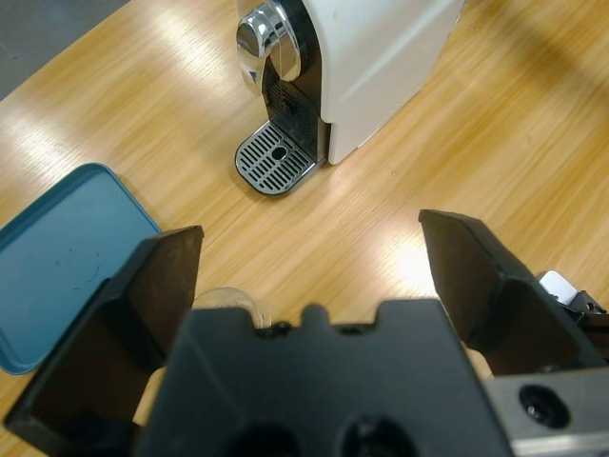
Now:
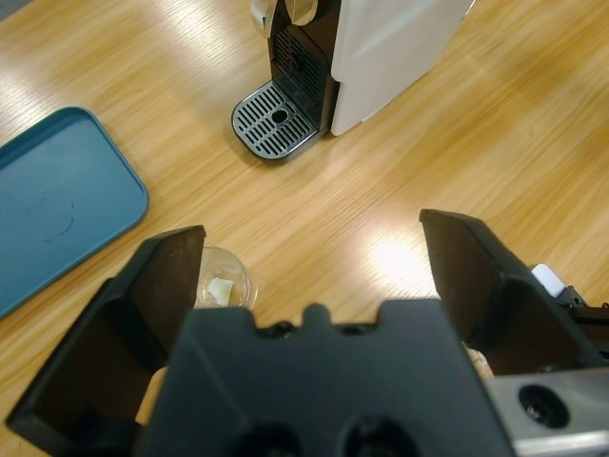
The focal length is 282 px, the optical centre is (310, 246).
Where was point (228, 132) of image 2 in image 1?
[233, 172]
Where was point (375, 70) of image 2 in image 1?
[364, 105]
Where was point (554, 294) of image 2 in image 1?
[565, 300]
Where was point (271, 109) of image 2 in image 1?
[271, 148]
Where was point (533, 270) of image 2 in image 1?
[543, 277]
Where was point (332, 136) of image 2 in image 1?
[330, 165]
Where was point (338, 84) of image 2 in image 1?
[329, 124]
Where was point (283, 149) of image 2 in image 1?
[284, 184]
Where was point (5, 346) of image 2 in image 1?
hidden
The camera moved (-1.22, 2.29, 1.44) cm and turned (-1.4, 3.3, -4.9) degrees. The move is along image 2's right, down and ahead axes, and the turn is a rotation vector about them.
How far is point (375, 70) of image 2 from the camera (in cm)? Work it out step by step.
Match in image 1: (364, 105)
Lens distortion: small
Corrected for the turn = (364, 105) rotated by (1.4, -3.3, 4.9) degrees = (360, 102)
Shift in y = 102 - 70 = 32 px
Pixels from centre = 102 - 246 = -144 px
Depth = (focal length · move down - pixels from centre · move ahead) / shift = (282 · 2.29 - (-144) · 1.44) / 32 = (645.78 - (-207.36)) / 32 = 853.14 / 32 = 26.7 cm
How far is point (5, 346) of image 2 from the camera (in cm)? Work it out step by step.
Match in image 1: hidden, so can't triangulate
Depth ≈ 28.7 cm
